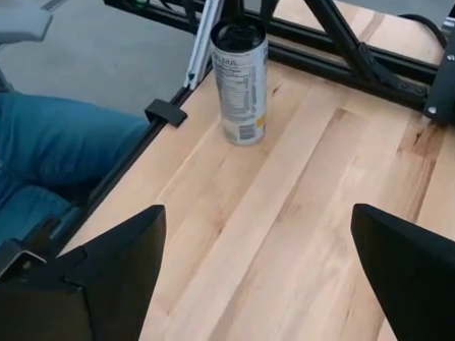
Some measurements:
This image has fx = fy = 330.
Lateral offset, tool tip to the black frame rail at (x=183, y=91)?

Left 3.4 inches

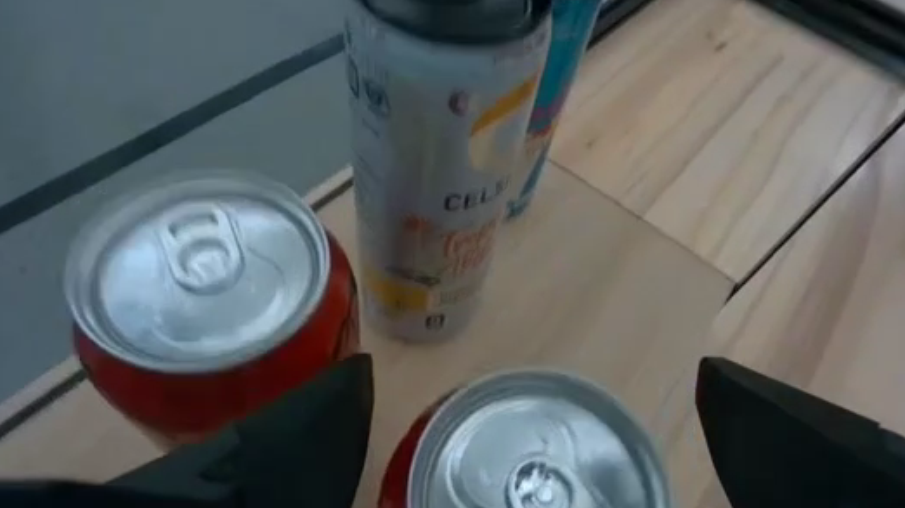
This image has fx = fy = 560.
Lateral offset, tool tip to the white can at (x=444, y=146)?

Left 1.0 inches

